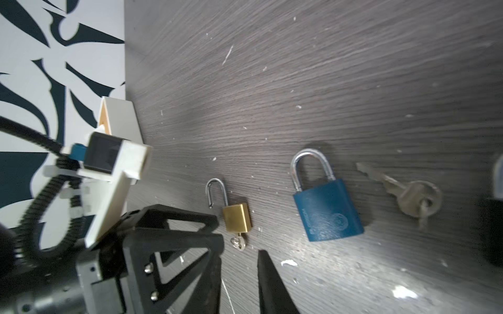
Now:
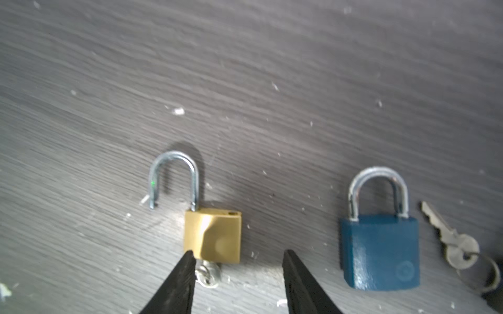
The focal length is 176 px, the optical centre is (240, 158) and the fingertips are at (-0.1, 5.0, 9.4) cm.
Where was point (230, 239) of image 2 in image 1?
[240, 217]
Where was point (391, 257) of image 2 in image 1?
[325, 212]
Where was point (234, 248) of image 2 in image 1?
[243, 223]
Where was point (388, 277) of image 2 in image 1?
[327, 228]
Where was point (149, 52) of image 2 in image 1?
[201, 138]
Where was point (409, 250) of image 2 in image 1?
[338, 204]
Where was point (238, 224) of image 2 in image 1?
[241, 208]
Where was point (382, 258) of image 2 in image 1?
[319, 214]
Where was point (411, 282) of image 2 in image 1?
[348, 230]
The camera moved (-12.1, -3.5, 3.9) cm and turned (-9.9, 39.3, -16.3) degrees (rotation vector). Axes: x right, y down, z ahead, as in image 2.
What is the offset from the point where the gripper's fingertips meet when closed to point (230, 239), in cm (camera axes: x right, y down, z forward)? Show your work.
In image 1: (240, 217)
Lens distortion: small
With the camera's turn undone = (240, 217) rotated by (9.9, -39.3, 16.3) degrees = (82, 173)
Shift in x = 82 - 230 = -148 px
Pixels from centre = 82 - 240 = -158 px
Depth = (focal length * move right - pixels from centre * move ahead) / shift = (176 * (-12.1) - (-158) * 3.9) / (-148) = (-2129.6 - (-616.2)) / (-148) = -1513.4 / (-148) = 10.2 cm
Right of the camera ~ -0.6 cm
Down from the camera ~ 4.3 cm
From the fingertips = (right, down, depth) - fingertips = (-0.6, 4.3, 10.2) - (-0.1, 5.0, 9.4) = (-0.5, -0.7, 0.8) cm
Between the fingers? maybe
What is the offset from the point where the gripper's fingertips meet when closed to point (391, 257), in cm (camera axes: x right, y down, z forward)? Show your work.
In image 1: (325, 212)
Lens distortion: small
With the camera's turn undone = (325, 212) rotated by (9.9, -39.3, 16.3) degrees = (186, 180)
Shift in x = 186 - 391 = -205 px
Pixels from centre = 186 - 240 = -54 px
Depth = (focal length * move right - pixels from centre * move ahead) / shift = (176 * (-12.1) - (-54) * 3.9) / (-205) = (-2129.6 - (-210.6)) / (-205) = -1919 / (-205) = 9.4 cm
Right of the camera ~ 8.1 cm
Down from the camera ~ 4.9 cm
From the fingertips = (right, down, depth) - fingertips = (8.1, 4.9, 9.4) - (-0.1, 5.0, 9.4) = (8.2, -0.1, 0.0) cm
Between the fingers? no
